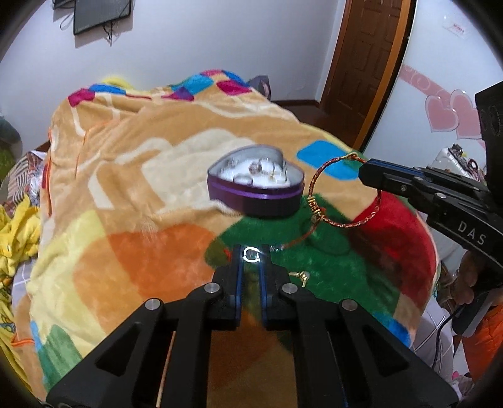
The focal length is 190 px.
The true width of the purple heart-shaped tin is 9.6 cm.
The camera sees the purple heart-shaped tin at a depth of 17.5 cm.
